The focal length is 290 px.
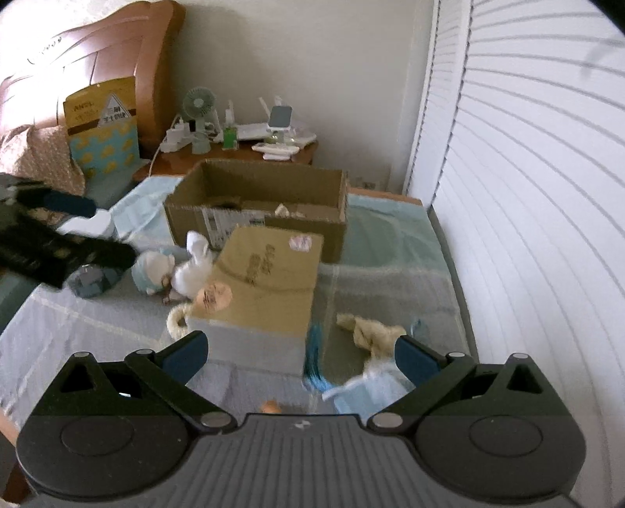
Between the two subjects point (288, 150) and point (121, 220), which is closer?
point (121, 220)

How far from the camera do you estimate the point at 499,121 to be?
0.26m

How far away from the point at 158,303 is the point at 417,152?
86.7 centimetres

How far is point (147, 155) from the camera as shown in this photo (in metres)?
0.86

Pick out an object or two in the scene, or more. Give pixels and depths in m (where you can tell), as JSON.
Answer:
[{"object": "open brown cardboard box", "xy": [256, 205]}, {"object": "cream rag", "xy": [367, 328], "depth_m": 0.245}]

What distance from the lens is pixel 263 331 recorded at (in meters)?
0.21

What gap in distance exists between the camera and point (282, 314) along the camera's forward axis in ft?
0.71

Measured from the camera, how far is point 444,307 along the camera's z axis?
29.9 centimetres

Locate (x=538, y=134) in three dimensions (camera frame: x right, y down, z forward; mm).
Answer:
(217, -124, 182)

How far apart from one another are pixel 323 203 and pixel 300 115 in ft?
2.11

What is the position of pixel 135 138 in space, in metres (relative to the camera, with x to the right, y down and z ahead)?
(-0.567, -0.438, 0.793)

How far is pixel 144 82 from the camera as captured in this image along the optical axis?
2.317 feet

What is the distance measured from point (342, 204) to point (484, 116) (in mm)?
238

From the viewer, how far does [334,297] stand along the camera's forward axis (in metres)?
0.31

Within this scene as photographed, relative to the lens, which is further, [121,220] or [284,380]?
[121,220]

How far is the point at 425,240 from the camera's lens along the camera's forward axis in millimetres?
404

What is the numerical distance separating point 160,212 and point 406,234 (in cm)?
39.1
